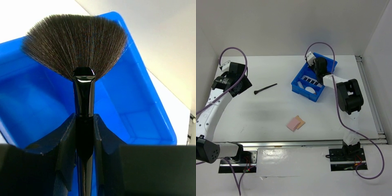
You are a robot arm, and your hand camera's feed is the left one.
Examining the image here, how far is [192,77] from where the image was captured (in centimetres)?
33.0

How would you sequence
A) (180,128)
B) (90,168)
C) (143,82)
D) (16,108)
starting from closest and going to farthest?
(90,168) < (16,108) < (143,82) < (180,128)

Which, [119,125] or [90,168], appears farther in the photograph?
[119,125]

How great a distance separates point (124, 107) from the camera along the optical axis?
264 millimetres

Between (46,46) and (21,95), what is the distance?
108mm

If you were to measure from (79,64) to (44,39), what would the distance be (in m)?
0.029

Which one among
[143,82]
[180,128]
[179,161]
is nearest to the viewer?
[179,161]

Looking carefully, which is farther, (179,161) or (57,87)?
(57,87)

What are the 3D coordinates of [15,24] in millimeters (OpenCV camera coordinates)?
(-106, -94, 199)

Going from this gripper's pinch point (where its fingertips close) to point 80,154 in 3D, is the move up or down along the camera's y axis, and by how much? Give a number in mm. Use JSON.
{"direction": "down", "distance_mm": 25}

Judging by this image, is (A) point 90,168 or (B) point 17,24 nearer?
(A) point 90,168

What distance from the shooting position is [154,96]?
219 millimetres

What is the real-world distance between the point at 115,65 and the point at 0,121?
16.2 centimetres

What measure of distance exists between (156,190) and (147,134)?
9.42 inches

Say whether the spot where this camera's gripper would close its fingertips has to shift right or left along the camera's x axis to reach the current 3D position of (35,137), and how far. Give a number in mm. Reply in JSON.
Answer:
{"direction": "left", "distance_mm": 65}

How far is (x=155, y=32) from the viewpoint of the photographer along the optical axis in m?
0.265

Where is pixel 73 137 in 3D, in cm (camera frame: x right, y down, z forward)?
(-1.6, 2.6, 10.5)

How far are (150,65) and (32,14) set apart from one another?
0.798ft

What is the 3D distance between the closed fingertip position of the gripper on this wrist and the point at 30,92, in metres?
0.092

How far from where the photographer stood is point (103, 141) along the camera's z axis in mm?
83

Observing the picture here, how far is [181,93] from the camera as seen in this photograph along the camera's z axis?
391 mm

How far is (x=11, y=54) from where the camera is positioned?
0.120 m

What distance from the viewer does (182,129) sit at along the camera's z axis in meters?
0.404

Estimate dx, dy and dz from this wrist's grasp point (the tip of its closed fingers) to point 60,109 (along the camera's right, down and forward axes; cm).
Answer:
(-4.0, -0.2, 7.0)

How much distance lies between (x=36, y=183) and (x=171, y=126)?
0.218m

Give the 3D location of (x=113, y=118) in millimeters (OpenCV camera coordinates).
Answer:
(26, 35, 274)

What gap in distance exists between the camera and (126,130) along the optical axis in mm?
286
